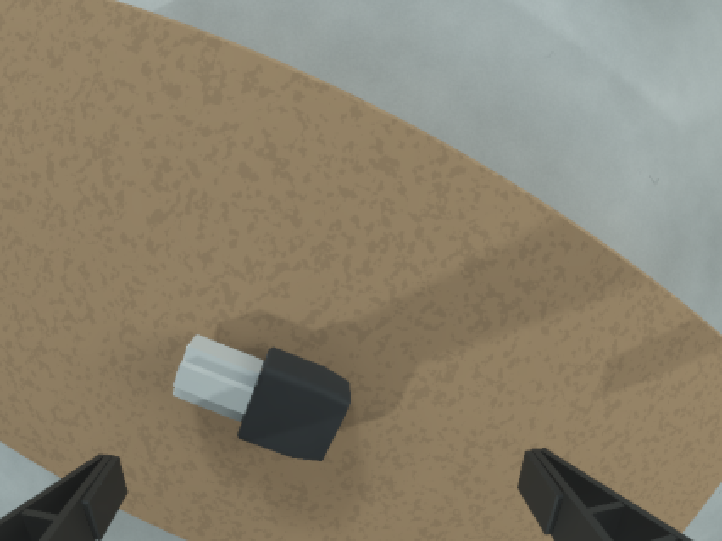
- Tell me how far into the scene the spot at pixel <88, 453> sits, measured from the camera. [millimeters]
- 98 mm
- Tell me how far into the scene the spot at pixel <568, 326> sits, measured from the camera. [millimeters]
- 99 mm
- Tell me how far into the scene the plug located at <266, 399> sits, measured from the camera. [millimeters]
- 85 mm
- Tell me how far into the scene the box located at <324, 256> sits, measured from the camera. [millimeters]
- 92 mm
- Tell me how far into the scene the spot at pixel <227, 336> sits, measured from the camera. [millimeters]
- 94 mm
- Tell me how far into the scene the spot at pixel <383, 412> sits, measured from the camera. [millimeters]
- 100 mm
